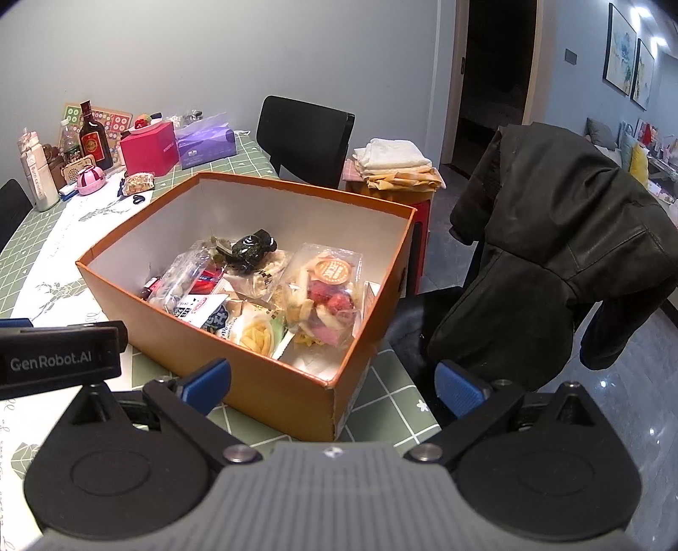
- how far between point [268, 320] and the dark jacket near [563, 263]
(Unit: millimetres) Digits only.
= 470
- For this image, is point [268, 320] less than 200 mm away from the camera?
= No
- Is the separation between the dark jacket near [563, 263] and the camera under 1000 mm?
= Yes
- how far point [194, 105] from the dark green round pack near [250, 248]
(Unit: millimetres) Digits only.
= 807
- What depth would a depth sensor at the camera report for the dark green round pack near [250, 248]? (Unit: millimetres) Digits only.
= 344
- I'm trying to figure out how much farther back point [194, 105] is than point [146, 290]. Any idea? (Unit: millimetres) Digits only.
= 496
